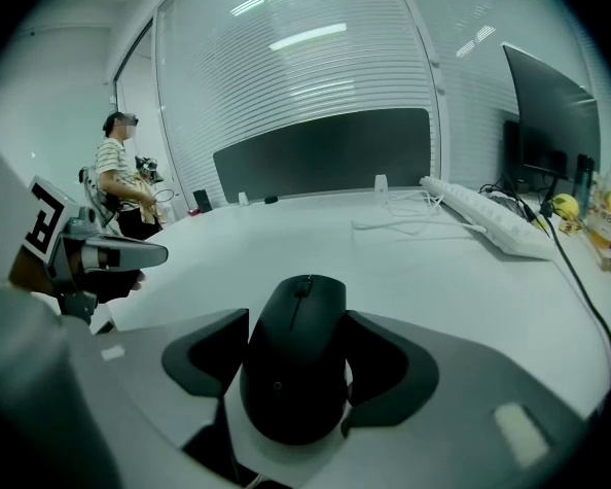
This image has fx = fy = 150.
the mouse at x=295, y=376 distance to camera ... 7.1 cm
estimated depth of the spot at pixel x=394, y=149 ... 37.4 cm
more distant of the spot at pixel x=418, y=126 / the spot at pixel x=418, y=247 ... the spot at pixel x=418, y=126
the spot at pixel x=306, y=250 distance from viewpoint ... 24.2 cm
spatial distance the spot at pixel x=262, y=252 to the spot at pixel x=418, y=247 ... 24.0 cm
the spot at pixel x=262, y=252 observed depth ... 25.9 cm
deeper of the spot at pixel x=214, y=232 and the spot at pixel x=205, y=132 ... the spot at pixel x=205, y=132
